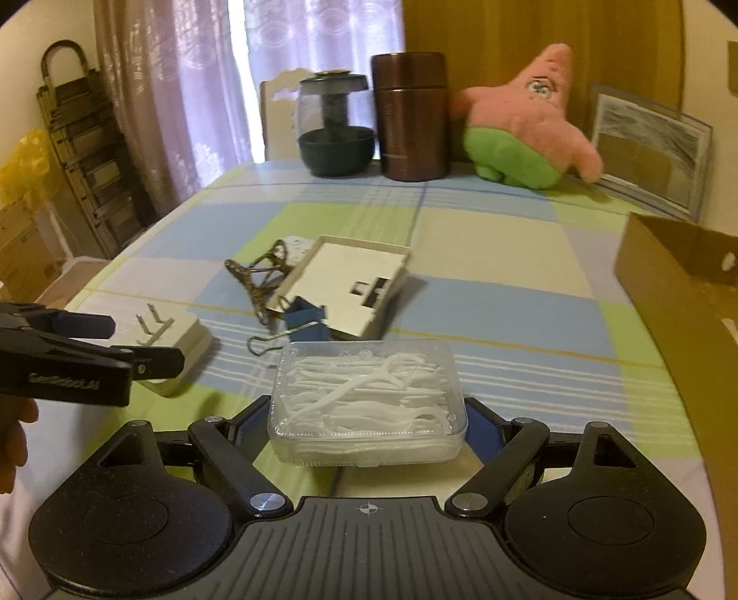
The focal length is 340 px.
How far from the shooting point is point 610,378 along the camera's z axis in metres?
0.186

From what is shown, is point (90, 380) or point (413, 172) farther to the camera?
point (413, 172)

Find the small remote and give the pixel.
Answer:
(293,243)

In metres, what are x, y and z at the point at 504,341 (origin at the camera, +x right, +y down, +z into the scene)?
(0.093, 0.015, 0.222)

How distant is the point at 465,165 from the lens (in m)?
0.508

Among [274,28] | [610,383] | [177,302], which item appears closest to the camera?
[610,383]

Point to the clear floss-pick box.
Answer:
[367, 400]

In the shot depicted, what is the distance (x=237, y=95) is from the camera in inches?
48.62

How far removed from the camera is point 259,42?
1.067 metres

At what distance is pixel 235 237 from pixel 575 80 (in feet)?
1.840

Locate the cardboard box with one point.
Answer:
(682, 296)

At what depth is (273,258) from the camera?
11.40 inches

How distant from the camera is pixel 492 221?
35.6 cm

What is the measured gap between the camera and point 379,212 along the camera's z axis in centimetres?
39.3

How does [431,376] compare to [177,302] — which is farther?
[177,302]

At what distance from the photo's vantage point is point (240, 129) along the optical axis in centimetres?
134.9

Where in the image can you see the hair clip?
[258,277]

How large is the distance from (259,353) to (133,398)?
0.104 meters

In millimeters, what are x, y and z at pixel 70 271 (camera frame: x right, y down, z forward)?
(-1193, -194, 1002)

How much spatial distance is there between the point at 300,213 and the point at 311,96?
0.665 feet

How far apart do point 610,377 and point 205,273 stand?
0.361 metres
